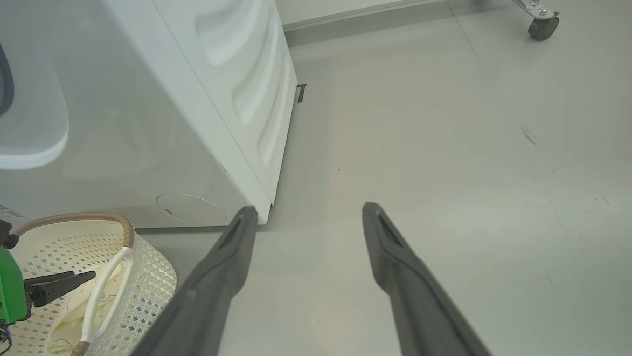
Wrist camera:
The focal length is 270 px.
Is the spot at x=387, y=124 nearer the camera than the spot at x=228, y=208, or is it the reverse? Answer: the spot at x=228, y=208
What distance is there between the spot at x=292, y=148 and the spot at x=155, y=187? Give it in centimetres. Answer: around 28.6 cm
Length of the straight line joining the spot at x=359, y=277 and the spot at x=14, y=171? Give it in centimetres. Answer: around 53.9 cm
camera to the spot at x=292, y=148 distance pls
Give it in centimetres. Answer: around 58.5 cm
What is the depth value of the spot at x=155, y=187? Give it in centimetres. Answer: around 37.5 cm
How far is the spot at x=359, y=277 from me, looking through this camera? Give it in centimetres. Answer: around 38.9 cm
